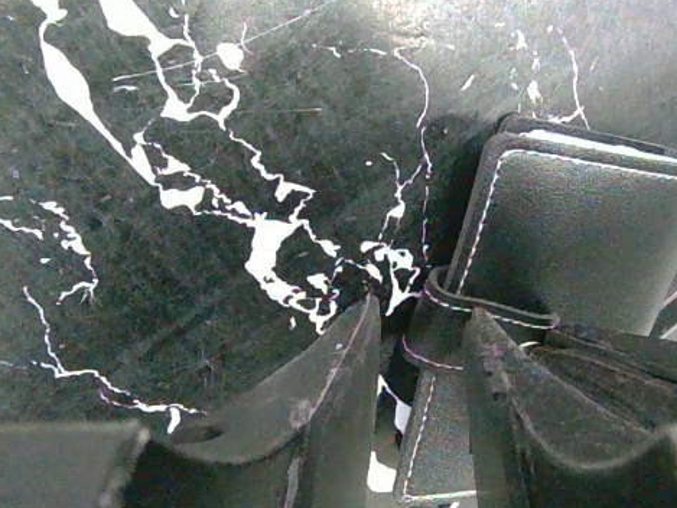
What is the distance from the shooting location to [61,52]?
0.11 m

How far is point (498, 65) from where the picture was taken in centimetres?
14.0

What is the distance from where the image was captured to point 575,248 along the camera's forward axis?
0.15 m

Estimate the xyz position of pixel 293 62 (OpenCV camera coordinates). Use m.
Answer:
(-0.008, -0.037, 0.122)

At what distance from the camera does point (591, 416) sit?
0.254 ft

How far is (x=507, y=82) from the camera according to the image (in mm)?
143

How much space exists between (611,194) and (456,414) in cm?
7.1

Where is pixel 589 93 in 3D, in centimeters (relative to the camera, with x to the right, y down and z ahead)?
(6.5, -4.2, 15.4)

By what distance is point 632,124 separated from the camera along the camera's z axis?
16.5cm

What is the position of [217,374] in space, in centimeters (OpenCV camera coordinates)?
(-2.7, 2.7, 14.6)

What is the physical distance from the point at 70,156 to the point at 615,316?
0.14 m

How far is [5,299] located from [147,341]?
2.7 centimetres

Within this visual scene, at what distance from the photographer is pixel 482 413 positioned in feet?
0.32

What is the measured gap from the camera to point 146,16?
0.358 ft

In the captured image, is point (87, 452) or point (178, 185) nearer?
point (87, 452)

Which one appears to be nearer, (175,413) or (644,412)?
(644,412)

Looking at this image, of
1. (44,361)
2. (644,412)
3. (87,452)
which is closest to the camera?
(87,452)

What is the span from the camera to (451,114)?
140 mm

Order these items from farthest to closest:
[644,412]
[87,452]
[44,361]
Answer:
1. [44,361]
2. [644,412]
3. [87,452]

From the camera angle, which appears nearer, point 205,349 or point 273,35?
point 273,35

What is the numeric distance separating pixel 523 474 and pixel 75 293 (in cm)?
9.4

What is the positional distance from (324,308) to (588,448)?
0.09m
